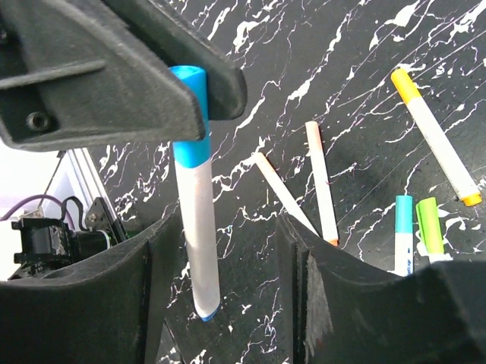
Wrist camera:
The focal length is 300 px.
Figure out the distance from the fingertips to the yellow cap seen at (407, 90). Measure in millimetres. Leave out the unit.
195
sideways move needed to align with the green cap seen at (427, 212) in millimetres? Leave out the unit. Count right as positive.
149
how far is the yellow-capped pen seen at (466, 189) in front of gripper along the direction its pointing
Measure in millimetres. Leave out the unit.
47
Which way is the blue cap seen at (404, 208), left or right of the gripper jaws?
right
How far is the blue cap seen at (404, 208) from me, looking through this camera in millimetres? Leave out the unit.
237
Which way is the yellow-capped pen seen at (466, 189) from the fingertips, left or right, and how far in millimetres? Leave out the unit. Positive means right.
169
